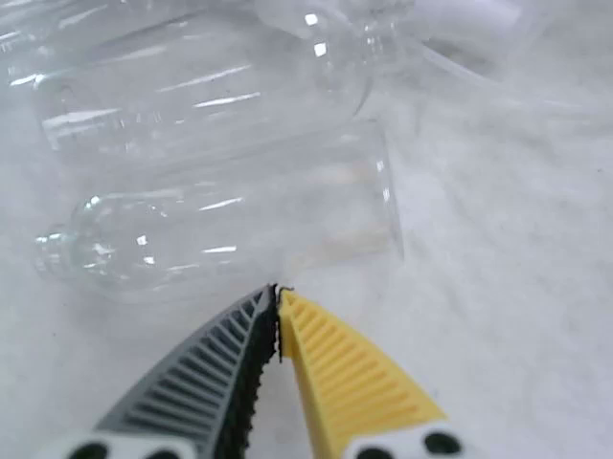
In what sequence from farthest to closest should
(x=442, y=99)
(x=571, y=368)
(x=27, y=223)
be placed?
(x=27, y=223) > (x=442, y=99) > (x=571, y=368)

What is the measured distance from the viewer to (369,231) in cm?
14.2

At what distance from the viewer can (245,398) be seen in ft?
0.30

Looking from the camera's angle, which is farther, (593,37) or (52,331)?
(52,331)

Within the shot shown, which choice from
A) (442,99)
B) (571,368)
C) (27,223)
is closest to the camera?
(571,368)

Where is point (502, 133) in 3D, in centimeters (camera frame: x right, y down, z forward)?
(6.1, -3.1, 13.7)

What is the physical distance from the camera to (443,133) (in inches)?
5.55

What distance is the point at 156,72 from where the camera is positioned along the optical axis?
17.0cm

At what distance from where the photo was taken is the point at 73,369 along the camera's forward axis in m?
0.16

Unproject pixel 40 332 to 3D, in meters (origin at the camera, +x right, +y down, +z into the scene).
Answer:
(-0.102, 0.039, 0.165)

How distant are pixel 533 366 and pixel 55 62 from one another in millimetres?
211

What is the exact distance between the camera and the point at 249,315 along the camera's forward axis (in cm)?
11.6

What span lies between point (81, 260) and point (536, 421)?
0.16m

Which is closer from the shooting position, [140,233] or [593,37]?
[593,37]

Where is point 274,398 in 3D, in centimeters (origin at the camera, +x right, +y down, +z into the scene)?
(-1.1, 5.4, 14.1)

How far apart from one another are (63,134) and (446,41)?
151mm

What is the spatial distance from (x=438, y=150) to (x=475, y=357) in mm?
65

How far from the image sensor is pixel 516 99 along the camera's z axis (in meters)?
0.14

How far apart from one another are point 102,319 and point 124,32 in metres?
0.11

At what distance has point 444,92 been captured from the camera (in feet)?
0.47

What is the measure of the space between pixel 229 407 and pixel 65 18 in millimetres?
180

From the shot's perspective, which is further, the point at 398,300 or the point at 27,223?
the point at 27,223

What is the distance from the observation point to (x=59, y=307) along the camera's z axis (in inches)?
6.48
